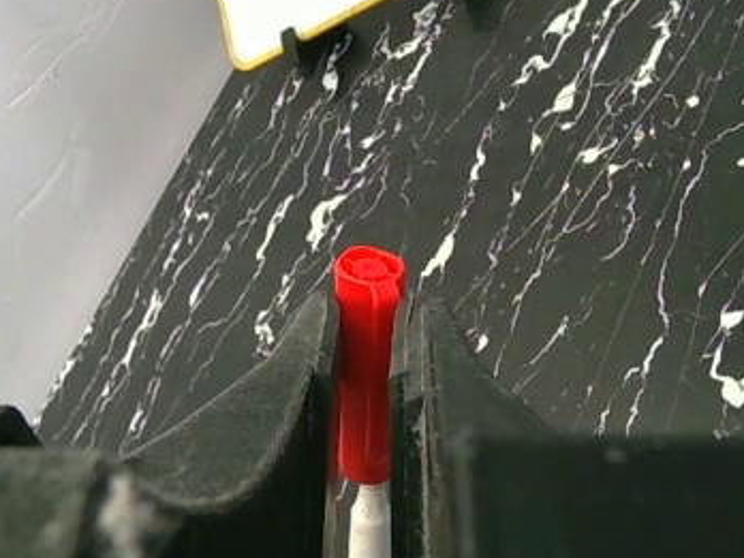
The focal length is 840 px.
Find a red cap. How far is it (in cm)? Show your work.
Pixel: (370, 272)
Edges: (370, 249), (370, 482)
Apparent size = 482 - 249 = 233 px
True size ~ 4.3 cm
Depth = focal length * true size / apparent size = 840 * 4.3 / 233 = 15.5 cm
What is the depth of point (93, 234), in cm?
74.7
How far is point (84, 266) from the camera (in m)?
0.74
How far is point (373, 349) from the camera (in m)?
0.14
